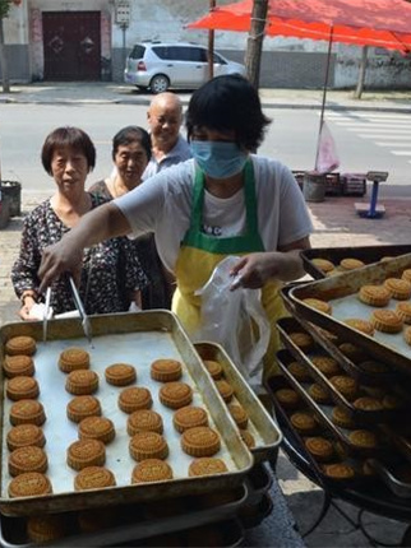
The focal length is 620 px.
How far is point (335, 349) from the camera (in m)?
1.653
